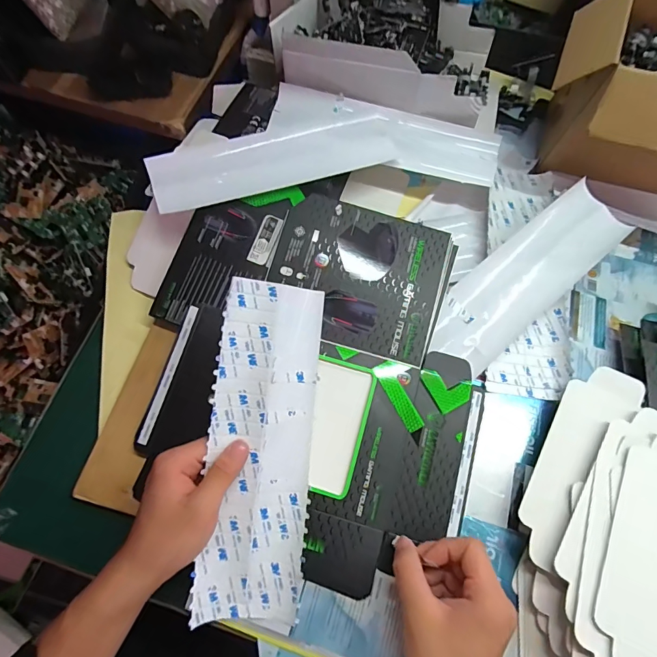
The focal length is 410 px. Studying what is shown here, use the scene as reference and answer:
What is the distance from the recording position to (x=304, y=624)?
0.349m

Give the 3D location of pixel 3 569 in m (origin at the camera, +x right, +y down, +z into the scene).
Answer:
(-0.679, 0.503, 0.848)

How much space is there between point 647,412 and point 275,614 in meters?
0.389

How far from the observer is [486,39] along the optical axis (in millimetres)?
576

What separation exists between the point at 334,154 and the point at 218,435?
0.345 meters

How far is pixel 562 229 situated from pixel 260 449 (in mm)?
404

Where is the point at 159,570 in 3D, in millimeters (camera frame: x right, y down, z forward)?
(-126, 181, 304)

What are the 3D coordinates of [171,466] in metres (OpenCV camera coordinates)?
(-0.124, 0.109, 0.322)

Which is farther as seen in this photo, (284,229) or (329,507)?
(284,229)

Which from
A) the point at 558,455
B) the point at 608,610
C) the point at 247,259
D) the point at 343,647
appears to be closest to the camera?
the point at 608,610

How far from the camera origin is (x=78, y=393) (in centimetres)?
42.9

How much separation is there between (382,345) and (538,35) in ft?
2.051

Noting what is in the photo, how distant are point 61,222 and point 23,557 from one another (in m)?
0.734

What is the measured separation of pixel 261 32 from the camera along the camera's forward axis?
634mm

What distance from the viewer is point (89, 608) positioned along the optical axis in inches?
11.62

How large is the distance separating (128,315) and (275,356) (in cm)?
22.0

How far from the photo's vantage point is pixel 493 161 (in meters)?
0.507

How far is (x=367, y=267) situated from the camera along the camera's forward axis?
17.29 inches

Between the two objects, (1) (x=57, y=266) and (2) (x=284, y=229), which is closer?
(2) (x=284, y=229)

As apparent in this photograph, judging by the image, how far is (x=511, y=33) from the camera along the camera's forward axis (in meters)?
0.659

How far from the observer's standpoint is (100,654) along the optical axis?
11.79 inches

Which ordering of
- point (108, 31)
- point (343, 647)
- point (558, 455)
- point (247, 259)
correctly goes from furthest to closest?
1. point (108, 31)
2. point (247, 259)
3. point (558, 455)
4. point (343, 647)

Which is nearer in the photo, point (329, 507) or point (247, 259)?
point (329, 507)
